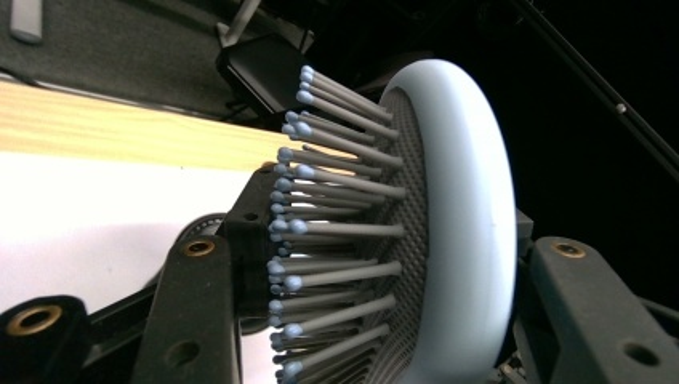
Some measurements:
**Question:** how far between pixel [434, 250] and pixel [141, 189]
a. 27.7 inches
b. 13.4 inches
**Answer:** b

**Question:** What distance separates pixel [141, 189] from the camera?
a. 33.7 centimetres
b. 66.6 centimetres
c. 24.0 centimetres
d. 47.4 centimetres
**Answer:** a

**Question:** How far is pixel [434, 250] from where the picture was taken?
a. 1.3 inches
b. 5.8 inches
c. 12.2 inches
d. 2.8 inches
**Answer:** d

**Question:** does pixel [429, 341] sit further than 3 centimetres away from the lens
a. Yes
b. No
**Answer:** a

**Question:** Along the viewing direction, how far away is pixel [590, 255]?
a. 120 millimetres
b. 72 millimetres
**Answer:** b

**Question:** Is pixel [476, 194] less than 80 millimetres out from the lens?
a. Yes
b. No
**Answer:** a

